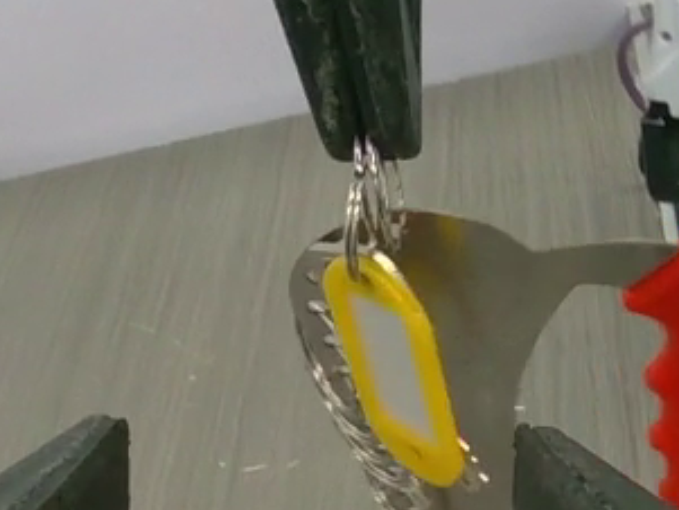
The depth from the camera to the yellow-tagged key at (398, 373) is 153 millimetres.
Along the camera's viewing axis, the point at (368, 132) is 139 millimetres out.
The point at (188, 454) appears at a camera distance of 641 millimetres.
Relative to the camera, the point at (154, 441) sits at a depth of 661 millimetres.
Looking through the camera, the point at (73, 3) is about 872 millimetres away.
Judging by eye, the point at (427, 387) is 150 millimetres from the camera.
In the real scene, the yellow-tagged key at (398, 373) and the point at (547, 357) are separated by 465 millimetres, point to point.
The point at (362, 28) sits 132 millimetres from the camera.
